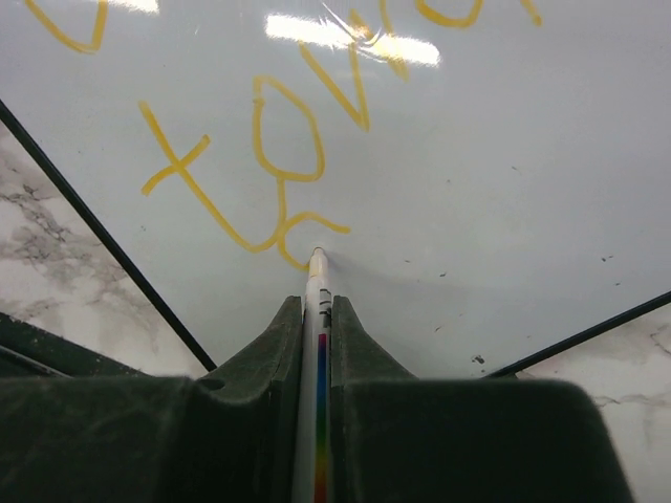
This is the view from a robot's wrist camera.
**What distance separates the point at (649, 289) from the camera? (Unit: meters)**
0.196

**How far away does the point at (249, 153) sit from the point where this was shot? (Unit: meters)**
0.167

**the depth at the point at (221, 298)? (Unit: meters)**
0.192

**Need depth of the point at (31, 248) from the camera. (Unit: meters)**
0.332

